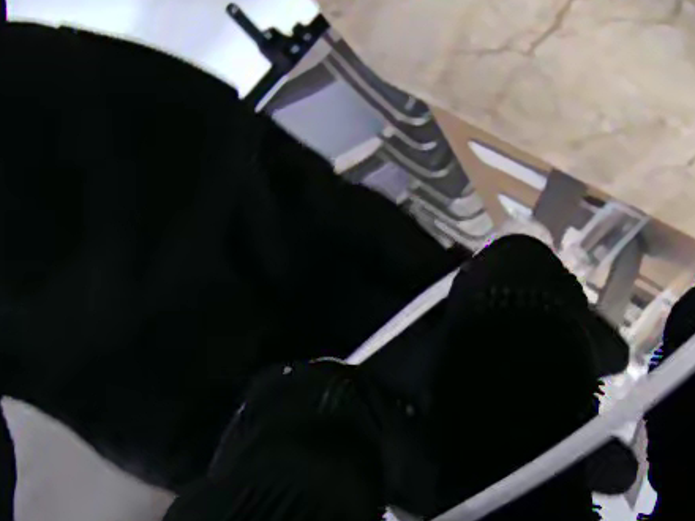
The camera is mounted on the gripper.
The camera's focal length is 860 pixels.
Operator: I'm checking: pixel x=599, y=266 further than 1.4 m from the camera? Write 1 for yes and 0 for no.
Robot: 0
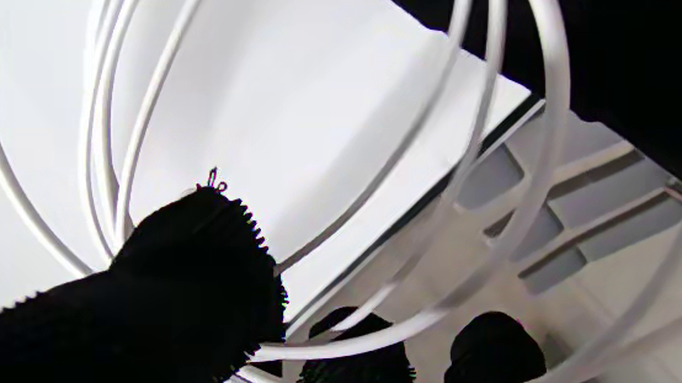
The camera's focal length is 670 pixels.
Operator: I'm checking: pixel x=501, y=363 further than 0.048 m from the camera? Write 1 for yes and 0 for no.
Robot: 1
